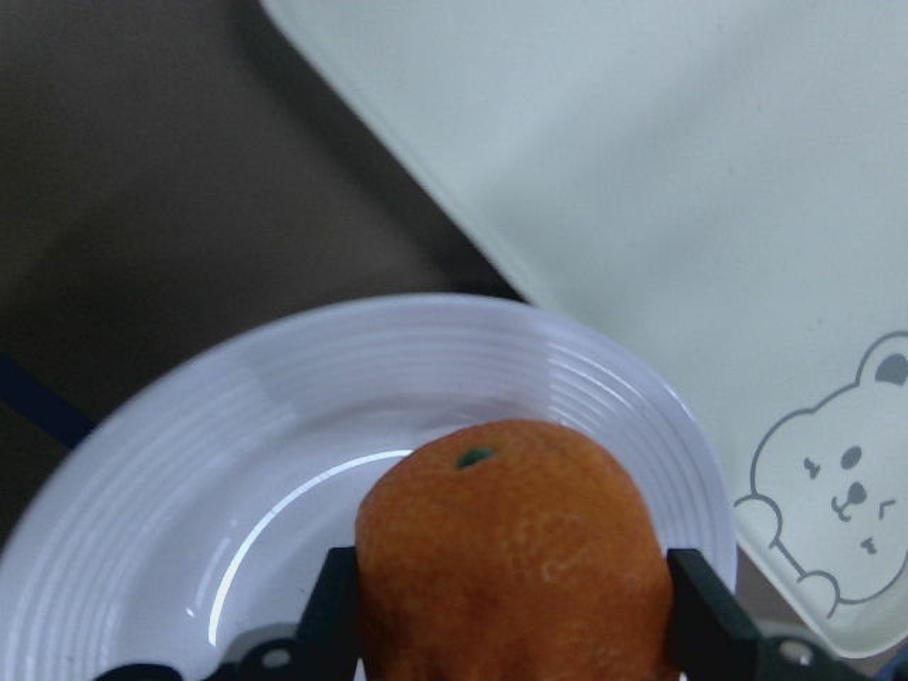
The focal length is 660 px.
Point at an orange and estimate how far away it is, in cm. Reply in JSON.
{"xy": [508, 554], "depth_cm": 12.2}
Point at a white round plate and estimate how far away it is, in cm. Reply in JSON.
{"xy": [180, 532], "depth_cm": 17.7}
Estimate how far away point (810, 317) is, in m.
0.23
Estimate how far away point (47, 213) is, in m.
0.15
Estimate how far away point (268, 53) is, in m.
0.16
